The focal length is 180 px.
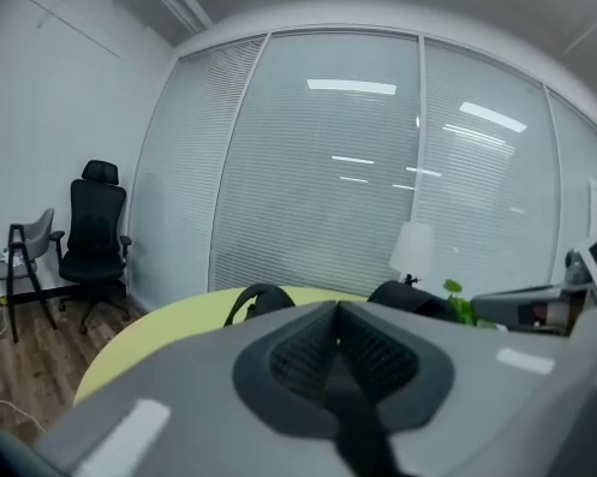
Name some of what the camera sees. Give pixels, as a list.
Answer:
- black strap [352,433]

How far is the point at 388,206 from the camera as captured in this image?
80.5 centimetres

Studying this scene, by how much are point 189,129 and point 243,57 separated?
70.5 cm

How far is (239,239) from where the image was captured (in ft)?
3.452

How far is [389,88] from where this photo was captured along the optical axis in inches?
28.77

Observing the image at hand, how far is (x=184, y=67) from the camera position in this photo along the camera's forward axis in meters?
1.200

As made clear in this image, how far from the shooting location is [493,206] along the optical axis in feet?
2.070

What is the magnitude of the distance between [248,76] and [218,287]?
4.737ft

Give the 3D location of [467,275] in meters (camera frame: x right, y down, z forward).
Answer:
(0.874, 0.234, 0.712)

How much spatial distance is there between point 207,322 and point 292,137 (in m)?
0.943

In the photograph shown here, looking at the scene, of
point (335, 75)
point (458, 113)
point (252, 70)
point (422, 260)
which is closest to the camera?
point (422, 260)

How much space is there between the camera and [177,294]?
1256 millimetres

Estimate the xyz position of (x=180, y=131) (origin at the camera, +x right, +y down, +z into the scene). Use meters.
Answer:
(-0.958, -0.791, 1.180)

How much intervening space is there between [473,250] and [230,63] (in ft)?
6.974

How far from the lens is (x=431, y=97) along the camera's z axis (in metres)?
0.663

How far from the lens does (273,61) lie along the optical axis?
36.42 inches

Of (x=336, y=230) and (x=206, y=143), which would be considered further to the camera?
(x=206, y=143)

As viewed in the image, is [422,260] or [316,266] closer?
[422,260]
